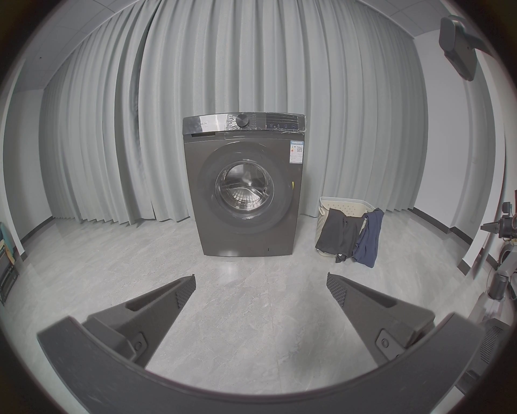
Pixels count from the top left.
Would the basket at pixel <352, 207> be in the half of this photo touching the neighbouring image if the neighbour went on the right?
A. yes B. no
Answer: A. yes
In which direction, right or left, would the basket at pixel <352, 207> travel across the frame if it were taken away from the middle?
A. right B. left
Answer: A. right
